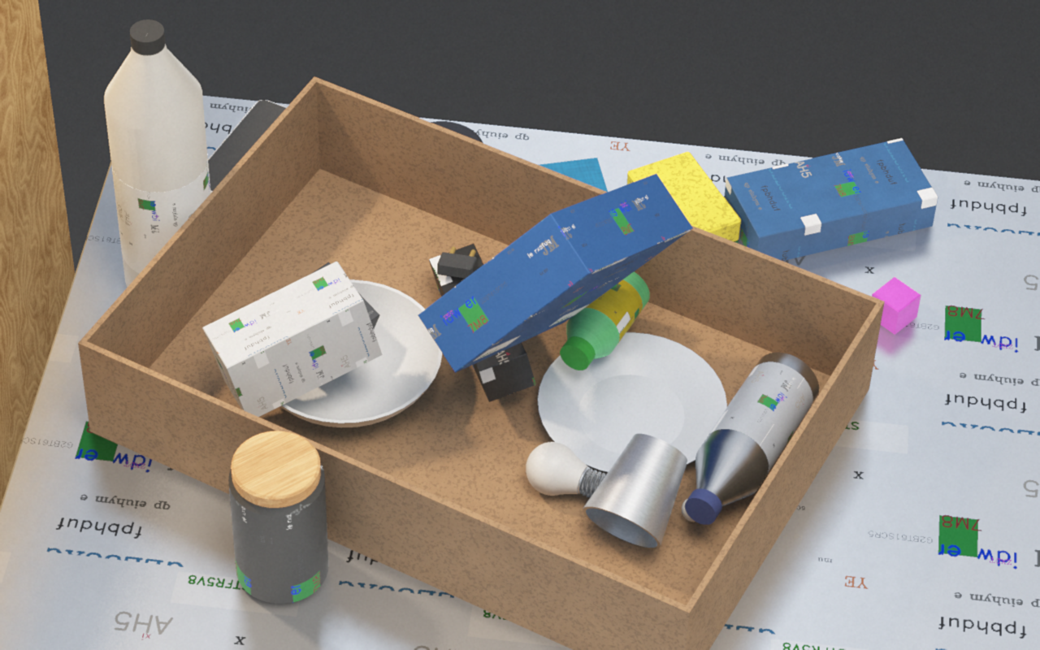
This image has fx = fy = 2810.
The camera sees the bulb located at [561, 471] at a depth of two hundred forty-nine centimetres.
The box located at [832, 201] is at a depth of two hundred seventy-three centimetres.
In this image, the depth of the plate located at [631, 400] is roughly two hundred fifty-nine centimetres.
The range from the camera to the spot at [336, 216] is two hundred seventy-five centimetres.
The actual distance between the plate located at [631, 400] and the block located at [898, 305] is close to twenty-seven centimetres.
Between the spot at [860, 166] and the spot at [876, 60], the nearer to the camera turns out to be the spot at [860, 166].
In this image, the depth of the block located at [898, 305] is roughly two hundred sixty-five centimetres.
